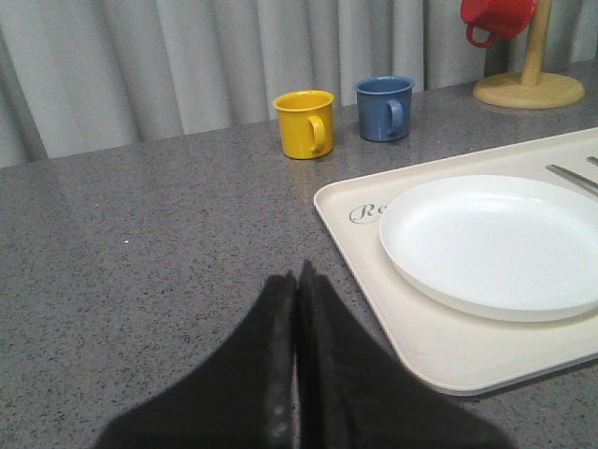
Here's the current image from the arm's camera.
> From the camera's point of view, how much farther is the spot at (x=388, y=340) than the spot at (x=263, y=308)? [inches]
8.2 in
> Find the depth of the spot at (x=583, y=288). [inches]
12.9 in
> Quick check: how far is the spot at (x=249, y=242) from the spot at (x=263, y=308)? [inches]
13.3 in
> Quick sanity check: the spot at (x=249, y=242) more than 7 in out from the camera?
yes
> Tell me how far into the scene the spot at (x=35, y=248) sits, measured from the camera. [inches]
18.5 in
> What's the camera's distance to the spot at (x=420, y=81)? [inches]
30.8 in
